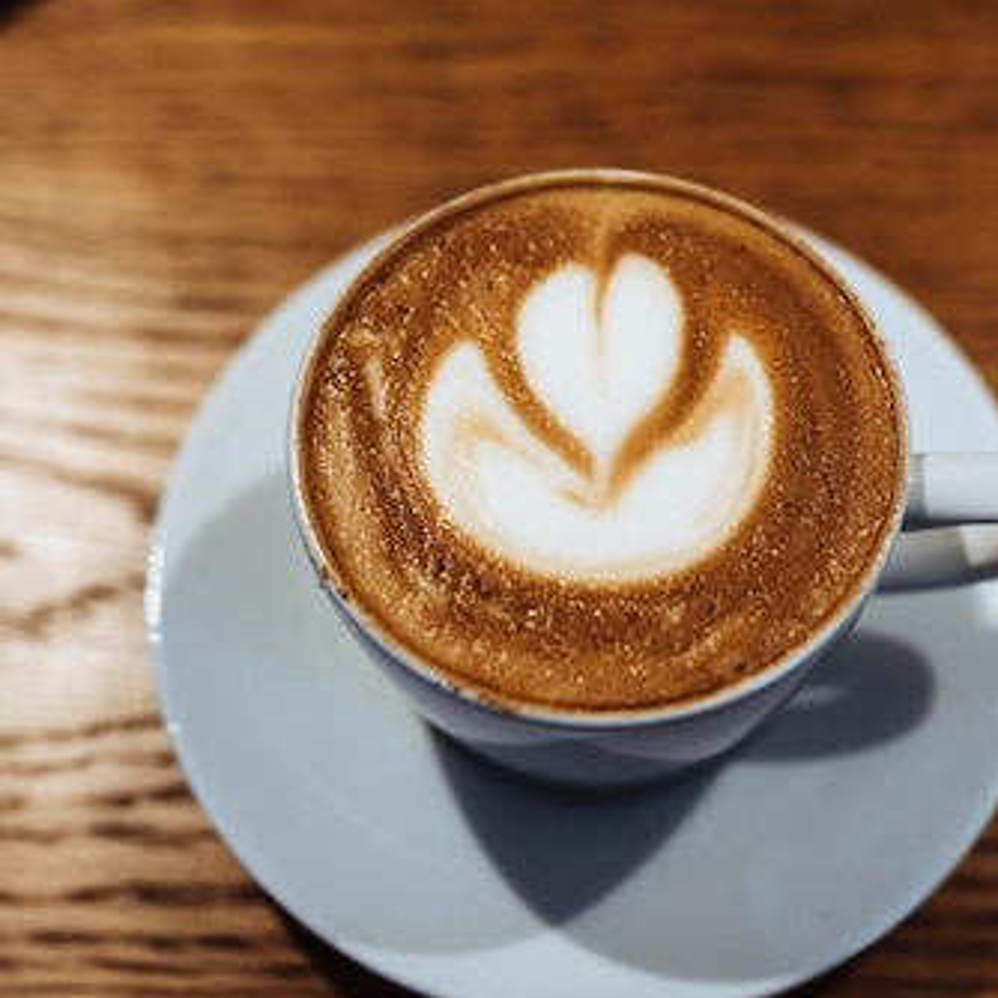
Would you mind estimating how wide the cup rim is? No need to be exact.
9 cm, roughly.
